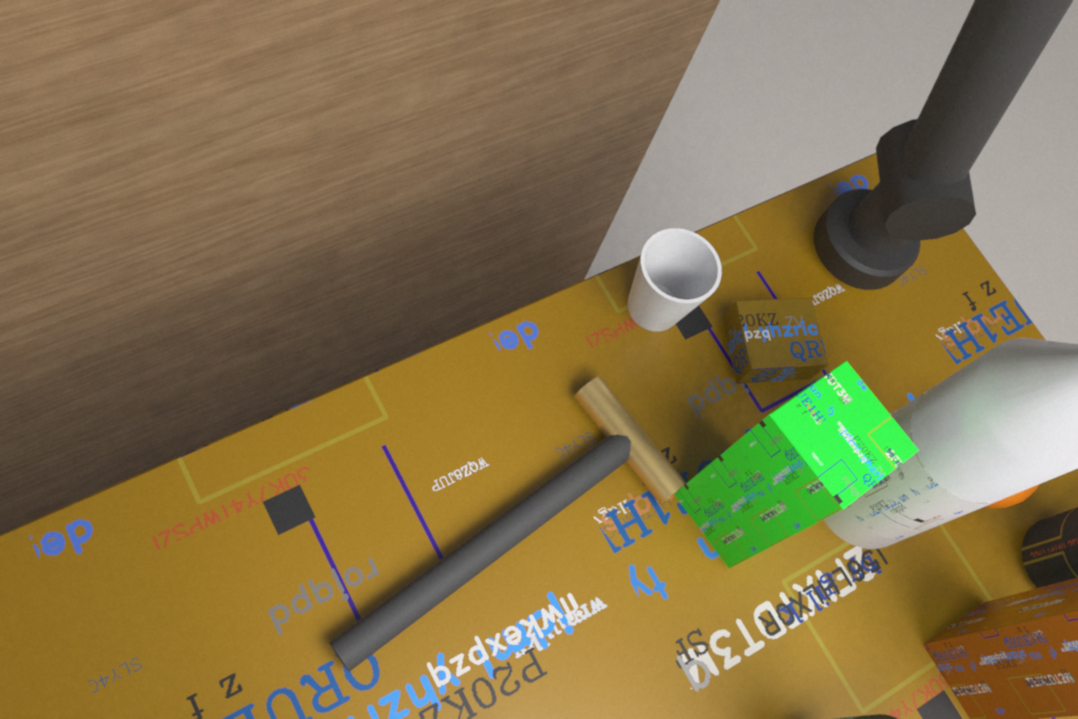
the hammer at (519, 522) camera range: 73.7 centimeters
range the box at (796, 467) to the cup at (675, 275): 26.9 centimeters
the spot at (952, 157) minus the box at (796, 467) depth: 11.9 centimeters
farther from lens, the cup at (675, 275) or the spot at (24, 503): the spot at (24, 503)
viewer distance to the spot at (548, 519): 75.1 centimeters
